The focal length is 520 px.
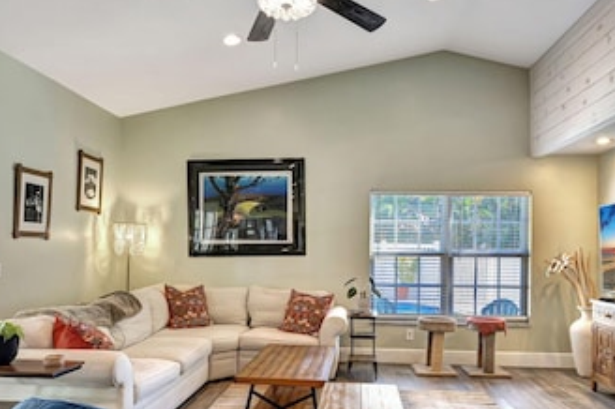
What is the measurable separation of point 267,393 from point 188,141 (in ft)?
11.2

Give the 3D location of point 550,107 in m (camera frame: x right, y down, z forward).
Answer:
(2.51, -0.97, 5.42)

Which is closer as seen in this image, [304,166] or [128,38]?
[128,38]

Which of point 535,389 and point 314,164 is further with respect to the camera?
point 314,164

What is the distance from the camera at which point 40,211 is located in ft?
15.2

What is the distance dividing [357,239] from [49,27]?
141 inches

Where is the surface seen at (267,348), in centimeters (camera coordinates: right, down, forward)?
(-34, 124, 434)

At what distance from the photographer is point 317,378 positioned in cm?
322

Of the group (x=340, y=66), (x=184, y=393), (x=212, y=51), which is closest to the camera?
(x=184, y=393)

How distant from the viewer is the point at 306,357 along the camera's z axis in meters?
3.87

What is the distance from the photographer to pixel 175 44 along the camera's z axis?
470cm

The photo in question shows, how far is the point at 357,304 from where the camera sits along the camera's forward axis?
19.1 ft

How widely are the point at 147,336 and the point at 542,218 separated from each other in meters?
4.45

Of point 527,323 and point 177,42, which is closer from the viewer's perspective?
point 177,42

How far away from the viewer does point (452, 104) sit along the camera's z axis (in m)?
6.09

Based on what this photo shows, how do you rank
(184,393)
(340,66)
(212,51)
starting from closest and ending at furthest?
1. (184,393)
2. (212,51)
3. (340,66)

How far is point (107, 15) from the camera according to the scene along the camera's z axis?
401cm

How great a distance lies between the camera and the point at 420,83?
616cm

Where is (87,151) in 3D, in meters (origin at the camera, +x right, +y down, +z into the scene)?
(-2.27, -0.52, 5.52)

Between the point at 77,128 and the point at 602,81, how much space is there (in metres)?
4.81

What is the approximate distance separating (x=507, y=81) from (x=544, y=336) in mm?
2945

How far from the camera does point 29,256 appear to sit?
14.7 feet

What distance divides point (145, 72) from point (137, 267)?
232cm
